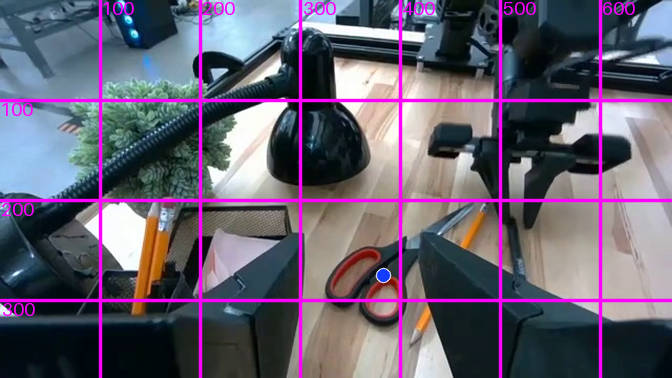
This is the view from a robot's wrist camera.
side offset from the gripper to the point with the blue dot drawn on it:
right 3.3 centimetres
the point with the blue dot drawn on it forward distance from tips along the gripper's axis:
18.2 centimetres
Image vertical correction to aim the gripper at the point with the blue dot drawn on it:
down
